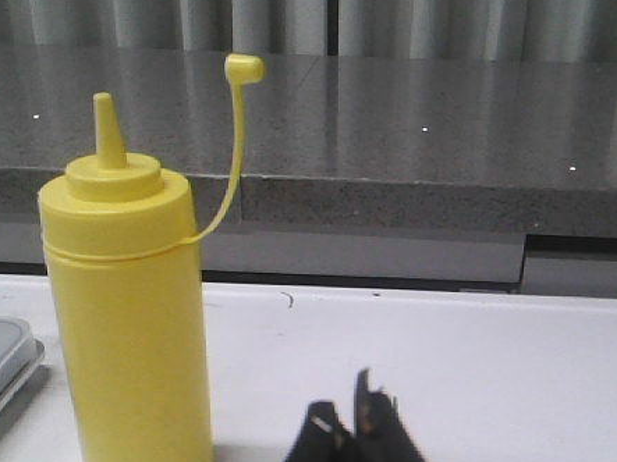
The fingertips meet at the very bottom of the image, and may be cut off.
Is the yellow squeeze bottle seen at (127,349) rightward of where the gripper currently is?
nope
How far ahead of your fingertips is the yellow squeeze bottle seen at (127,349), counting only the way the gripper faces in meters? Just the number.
0.159
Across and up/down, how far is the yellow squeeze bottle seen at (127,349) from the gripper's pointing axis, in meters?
0.093 left; 0.065 down
